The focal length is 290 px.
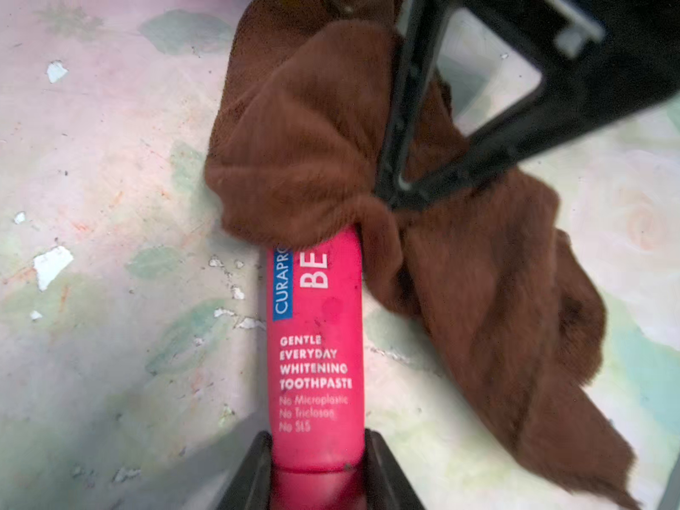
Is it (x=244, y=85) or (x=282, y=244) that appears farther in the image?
(x=244, y=85)

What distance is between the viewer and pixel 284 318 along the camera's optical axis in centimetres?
8.6

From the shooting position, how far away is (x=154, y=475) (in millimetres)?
86

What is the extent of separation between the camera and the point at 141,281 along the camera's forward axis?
0.343 feet

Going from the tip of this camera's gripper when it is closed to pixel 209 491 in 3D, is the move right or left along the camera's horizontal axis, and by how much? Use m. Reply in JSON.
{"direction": "left", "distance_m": 0.036}

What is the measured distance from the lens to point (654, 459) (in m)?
0.112

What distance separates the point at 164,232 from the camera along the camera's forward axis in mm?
111

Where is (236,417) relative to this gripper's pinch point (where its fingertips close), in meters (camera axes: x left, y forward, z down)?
(0.029, 0.002, -0.001)

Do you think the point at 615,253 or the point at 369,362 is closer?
the point at 369,362

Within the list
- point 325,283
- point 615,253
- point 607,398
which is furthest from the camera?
point 615,253

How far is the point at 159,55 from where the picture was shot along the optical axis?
0.138 meters

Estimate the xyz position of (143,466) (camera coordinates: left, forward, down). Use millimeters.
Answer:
(65, 86, 65)

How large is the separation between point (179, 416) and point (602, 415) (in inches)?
5.88

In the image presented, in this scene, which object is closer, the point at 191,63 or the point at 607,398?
the point at 607,398

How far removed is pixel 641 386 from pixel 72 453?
0.692 ft

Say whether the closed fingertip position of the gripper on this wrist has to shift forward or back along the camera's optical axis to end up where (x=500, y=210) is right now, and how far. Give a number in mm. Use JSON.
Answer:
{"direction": "forward", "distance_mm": 19}

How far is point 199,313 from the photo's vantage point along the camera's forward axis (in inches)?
4.09

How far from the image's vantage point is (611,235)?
0.141m

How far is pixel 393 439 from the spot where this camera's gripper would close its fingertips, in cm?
2.7

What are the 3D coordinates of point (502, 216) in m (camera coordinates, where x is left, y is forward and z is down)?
(-0.060, 0.111, -0.013)

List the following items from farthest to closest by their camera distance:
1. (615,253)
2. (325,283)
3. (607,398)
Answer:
(615,253) > (607,398) > (325,283)

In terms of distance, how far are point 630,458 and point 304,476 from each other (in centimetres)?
11.6

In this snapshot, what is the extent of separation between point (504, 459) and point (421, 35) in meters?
0.132

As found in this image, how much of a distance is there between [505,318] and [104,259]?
5.90 inches

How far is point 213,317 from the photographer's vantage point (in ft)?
0.341

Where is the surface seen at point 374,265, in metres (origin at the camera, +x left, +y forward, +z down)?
(-0.012, 0.106, 0.004)

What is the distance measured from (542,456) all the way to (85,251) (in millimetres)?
177
